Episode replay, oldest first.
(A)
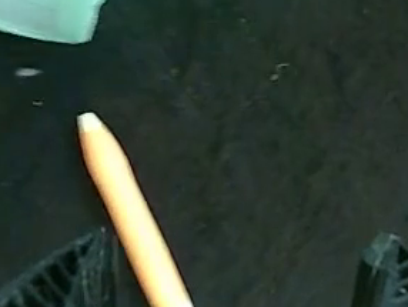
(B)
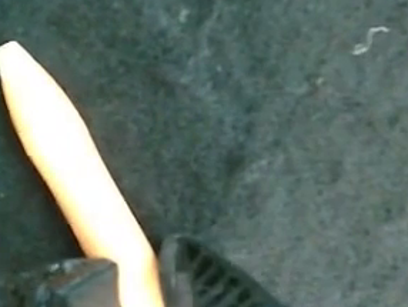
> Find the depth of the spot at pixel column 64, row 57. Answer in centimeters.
approx. 13.1 centimetres
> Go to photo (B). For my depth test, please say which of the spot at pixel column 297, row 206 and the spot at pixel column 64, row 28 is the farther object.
the spot at pixel column 297, row 206
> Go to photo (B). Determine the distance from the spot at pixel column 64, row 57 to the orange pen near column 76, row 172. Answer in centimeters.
approx. 2.4 centimetres
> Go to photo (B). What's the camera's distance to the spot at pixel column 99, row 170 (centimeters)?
approx. 13.2 centimetres
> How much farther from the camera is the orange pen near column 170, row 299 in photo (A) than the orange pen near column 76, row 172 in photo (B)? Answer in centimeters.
9.1 centimetres
